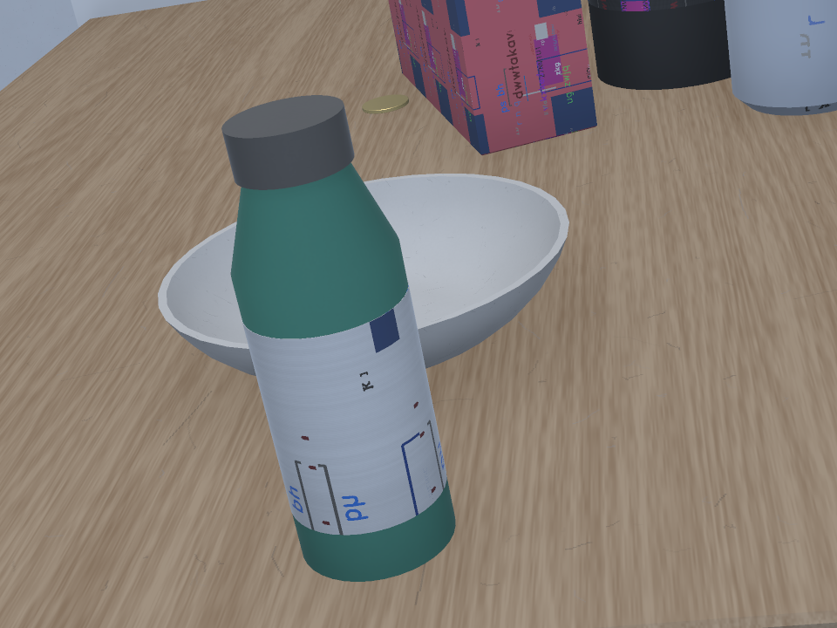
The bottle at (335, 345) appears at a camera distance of 343 millimetres.
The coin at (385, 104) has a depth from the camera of 758 millimetres.
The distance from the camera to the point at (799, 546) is 353 millimetres.
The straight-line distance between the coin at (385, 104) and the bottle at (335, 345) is 432 millimetres.
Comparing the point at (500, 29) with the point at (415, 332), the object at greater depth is the point at (500, 29).
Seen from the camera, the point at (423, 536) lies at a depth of 372 millimetres.
